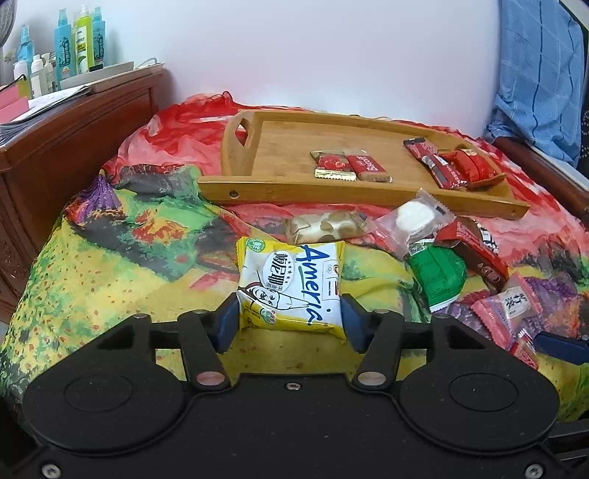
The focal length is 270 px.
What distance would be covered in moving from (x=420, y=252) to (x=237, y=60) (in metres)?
0.631

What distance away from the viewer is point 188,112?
0.563m

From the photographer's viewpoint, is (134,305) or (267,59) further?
(267,59)

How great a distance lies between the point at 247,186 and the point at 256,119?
21.4 centimetres

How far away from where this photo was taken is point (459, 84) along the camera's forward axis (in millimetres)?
604

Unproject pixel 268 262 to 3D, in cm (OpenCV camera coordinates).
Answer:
(-1.5, 1.8, 16.8)

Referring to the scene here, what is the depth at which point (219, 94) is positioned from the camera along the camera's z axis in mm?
625

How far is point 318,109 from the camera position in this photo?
667 millimetres

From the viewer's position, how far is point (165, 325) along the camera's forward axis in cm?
8.7

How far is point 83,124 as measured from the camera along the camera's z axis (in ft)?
0.948

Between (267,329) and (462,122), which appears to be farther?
(462,122)

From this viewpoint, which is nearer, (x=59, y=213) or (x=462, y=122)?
(x=59, y=213)

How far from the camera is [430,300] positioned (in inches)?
6.57

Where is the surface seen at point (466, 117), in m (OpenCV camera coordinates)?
(0.533, -0.353, 0.665)

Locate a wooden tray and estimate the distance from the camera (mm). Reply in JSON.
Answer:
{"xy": [257, 186], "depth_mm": 226}

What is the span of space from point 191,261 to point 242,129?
238 mm

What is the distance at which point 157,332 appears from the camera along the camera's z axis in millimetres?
82

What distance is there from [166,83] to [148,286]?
0.645 meters
